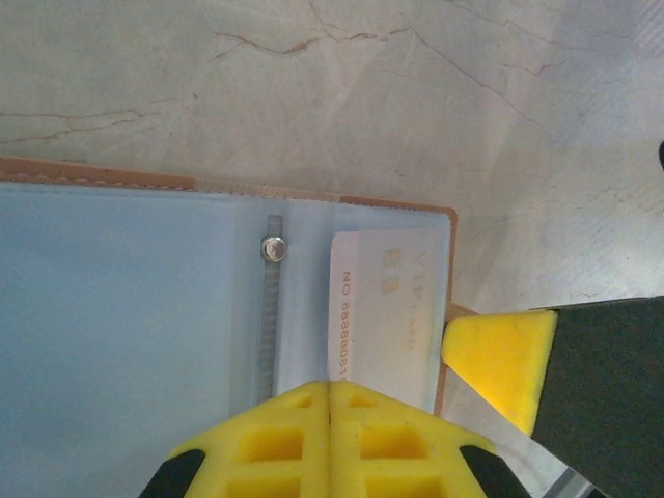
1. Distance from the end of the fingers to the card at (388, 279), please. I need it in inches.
1.7 in.
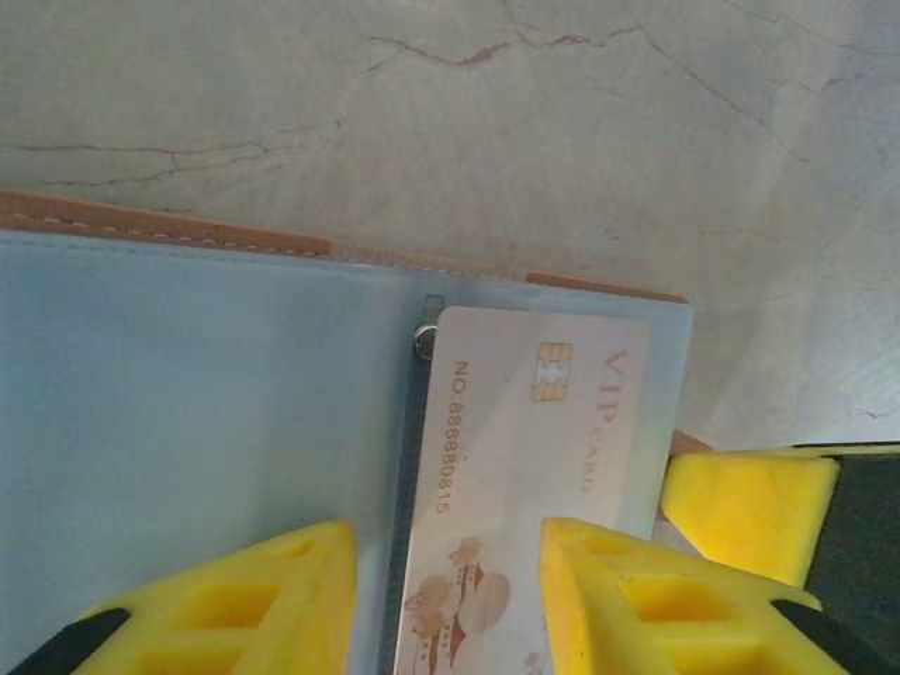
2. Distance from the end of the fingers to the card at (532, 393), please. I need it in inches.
1.2 in.
